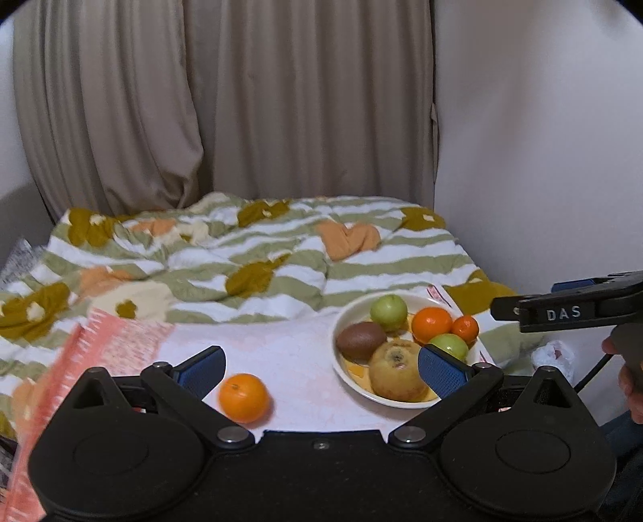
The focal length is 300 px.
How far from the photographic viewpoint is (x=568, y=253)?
2.039 ft

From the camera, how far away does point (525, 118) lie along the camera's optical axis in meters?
0.67

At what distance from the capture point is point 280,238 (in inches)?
40.62

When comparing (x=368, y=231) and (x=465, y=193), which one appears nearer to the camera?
(x=368, y=231)

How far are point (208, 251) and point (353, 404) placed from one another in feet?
2.52

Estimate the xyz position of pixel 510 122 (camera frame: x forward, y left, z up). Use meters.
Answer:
(0.745, -0.623, 0.521)

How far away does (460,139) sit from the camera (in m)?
1.06

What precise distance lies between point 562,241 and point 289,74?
1.26m

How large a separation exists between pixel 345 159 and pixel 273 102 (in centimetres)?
45.5

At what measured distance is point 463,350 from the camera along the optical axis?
0.33 metres

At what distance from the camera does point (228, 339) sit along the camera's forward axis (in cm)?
42.1

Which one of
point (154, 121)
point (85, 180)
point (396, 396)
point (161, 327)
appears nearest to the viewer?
point (396, 396)

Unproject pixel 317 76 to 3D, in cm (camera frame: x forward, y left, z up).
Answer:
(110.9, 1.9, 90.0)

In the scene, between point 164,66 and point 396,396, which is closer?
point 396,396

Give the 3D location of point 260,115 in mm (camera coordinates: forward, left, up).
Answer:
(1221, 286, 765)

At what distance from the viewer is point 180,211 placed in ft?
4.11

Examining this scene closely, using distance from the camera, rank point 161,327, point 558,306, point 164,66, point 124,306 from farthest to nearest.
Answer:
1. point 164,66
2. point 124,306
3. point 161,327
4. point 558,306

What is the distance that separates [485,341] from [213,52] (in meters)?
1.47

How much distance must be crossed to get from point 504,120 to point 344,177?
853mm

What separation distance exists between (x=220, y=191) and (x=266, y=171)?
9.79 inches

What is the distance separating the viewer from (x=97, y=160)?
1059 millimetres

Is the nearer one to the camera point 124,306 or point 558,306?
point 558,306

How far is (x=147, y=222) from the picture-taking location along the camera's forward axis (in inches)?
41.63
